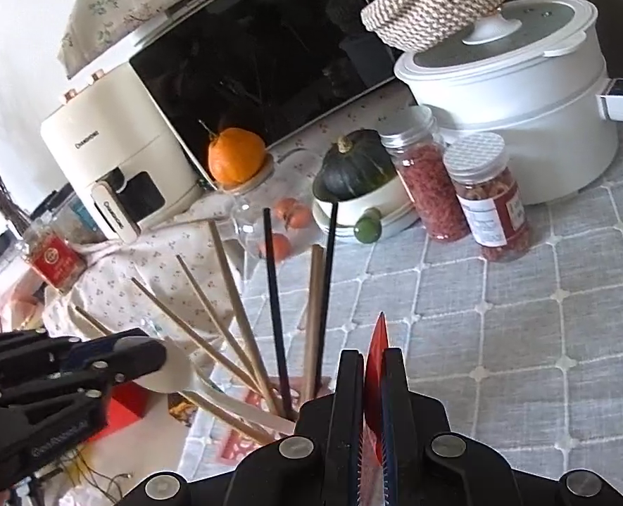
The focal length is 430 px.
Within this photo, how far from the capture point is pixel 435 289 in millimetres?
426

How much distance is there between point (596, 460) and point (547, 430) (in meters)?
0.046

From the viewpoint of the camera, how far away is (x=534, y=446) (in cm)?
25.5

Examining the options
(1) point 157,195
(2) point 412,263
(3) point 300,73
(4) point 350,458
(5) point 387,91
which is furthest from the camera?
(1) point 157,195

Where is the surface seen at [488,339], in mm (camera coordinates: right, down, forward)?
(152, 76, 347)

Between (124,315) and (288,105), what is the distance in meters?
0.485

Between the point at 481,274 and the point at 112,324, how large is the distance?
0.678m

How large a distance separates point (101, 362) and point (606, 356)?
1.120 ft

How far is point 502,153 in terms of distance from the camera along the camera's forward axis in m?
0.335

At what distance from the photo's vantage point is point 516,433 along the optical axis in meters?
0.272

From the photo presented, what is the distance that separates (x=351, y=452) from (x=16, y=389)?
169mm

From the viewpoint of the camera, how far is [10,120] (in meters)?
0.840

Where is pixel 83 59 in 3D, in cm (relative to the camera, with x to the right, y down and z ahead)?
(-31.6, -25.4, 48.5)

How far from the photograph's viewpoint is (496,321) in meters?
0.355

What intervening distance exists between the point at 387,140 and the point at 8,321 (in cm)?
98.4

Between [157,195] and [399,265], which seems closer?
[399,265]

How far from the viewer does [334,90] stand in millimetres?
617

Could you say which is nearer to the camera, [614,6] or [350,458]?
[350,458]

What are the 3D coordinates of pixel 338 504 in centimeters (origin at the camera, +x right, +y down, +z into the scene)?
(0.3, 4.5, 6.8)

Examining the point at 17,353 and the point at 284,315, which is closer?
the point at 17,353

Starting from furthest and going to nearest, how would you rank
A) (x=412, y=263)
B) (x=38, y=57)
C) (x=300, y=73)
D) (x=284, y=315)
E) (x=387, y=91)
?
(x=38, y=57) → (x=387, y=91) → (x=300, y=73) → (x=284, y=315) → (x=412, y=263)

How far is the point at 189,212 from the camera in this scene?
0.724m

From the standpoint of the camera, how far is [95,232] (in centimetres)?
82.1
